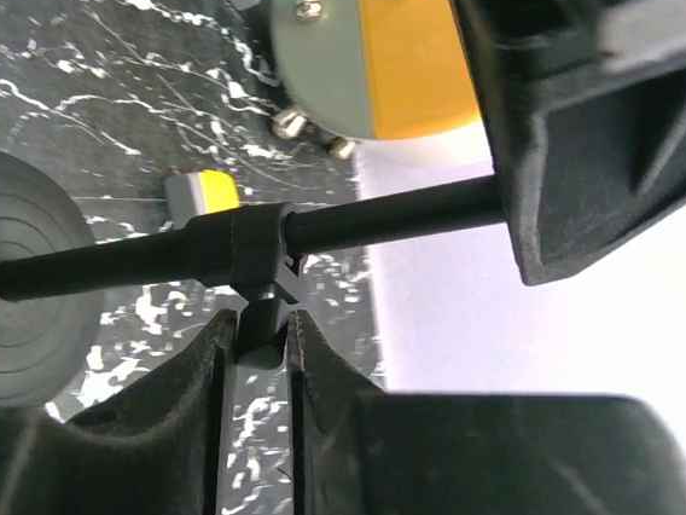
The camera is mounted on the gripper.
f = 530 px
[request] Tell me the distance from the camera to the spot at pixel x=667, y=305.
[reply] It's 22.8 inches away.
[request] Estimate the distance between the camera and the spot at pixel x=273, y=455.
[reply] Somewhere near 15.5 inches.
[request] how far away is the spot at pixel x=232, y=33 from the spot at pixel x=667, y=305
[reply] ~20.1 inches
[request] How much distance lies between the spot at pixel x=46, y=302 and the spot at pixel x=376, y=446, point to point?
[reply] The distance is about 9.1 inches.
[request] Please report the distance between the lens and the spot at pixel x=232, y=33.
[reply] Depth: 16.1 inches.
[request] the spot at pixel x=46, y=302 vs the spot at pixel x=376, y=446, which is further away
[reply] The spot at pixel x=46, y=302 lies farther out.
[request] Find the real distance, not the image one, between the spot at pixel x=210, y=29 and the spot at pixel x=273, y=455.
[reply] 12.7 inches
[request] Range to the spot at pixel x=210, y=29?
[reply] About 15.0 inches from the camera.
